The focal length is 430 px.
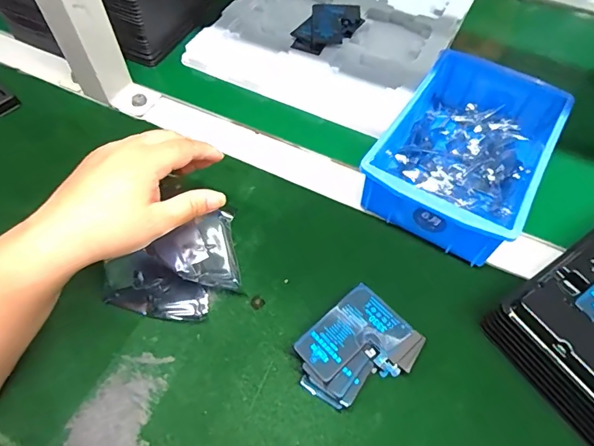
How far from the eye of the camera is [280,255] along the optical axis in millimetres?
380

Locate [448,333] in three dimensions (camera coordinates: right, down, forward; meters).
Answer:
(0.118, 0.086, 0.338)

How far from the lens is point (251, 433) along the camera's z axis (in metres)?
0.31

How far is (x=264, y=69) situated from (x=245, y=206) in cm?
20.1

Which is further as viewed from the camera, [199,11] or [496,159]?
[199,11]

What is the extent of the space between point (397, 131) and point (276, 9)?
28.3 centimetres

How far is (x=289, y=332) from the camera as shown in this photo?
34.5 cm

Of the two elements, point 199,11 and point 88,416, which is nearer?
point 88,416

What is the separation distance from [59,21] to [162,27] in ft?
0.61

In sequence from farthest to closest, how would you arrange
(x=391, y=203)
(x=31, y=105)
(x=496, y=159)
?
1. (x=31, y=105)
2. (x=496, y=159)
3. (x=391, y=203)

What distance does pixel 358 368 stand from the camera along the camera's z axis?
313mm

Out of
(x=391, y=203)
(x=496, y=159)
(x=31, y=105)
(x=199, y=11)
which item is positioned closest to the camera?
(x=391, y=203)

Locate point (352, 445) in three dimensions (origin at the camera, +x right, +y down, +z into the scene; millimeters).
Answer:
(38, 155, 303)

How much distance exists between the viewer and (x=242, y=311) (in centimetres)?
35.5

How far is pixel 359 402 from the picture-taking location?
316mm

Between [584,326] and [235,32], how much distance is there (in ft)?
1.59

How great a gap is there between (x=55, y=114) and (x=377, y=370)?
433 mm

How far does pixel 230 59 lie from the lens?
52.1cm

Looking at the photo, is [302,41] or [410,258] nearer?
[410,258]

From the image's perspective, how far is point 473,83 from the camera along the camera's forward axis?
0.45 metres

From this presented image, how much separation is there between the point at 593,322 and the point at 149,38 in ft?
1.65

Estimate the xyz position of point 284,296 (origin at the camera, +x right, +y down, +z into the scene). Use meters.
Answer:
(-0.011, 0.062, 0.362)

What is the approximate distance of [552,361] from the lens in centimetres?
30.2
